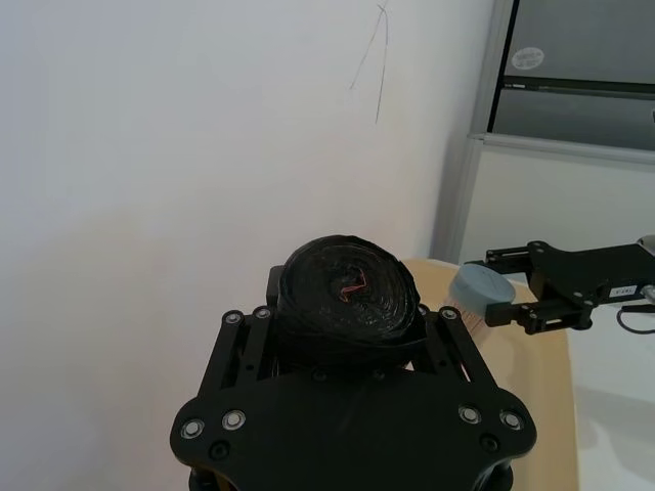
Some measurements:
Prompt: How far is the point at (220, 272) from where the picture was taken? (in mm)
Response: I'd estimate 265mm.

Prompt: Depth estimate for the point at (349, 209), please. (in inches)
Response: It's roughly 17.6in from the lens.

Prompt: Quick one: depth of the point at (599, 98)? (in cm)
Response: It's 106.0cm away.

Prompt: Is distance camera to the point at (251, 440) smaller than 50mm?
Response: No

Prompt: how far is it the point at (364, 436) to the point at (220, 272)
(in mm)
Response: roughly 180mm

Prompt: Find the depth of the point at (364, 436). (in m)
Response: Roughly 0.106m from the viewpoint.

